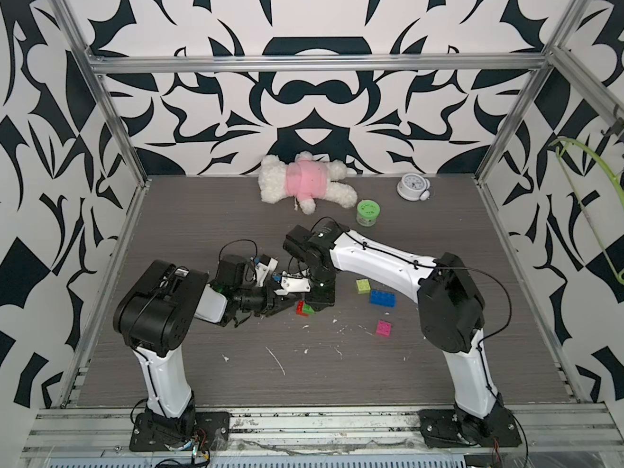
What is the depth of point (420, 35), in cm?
91.3
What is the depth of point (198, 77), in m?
1.000
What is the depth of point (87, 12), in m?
0.864
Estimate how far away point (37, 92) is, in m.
0.791
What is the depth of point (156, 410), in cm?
63.5
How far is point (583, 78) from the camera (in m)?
0.817
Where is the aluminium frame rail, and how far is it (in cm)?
(328, 59), 94.8 cm
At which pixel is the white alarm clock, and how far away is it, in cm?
(412, 186), 116.1 cm
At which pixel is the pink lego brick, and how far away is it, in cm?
(383, 329), 87.9 cm
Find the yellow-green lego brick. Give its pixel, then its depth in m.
(362, 288), 0.956 m
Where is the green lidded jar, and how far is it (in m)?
(367, 210), 1.082 m
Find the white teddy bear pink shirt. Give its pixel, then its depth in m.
(309, 180), 1.097 m
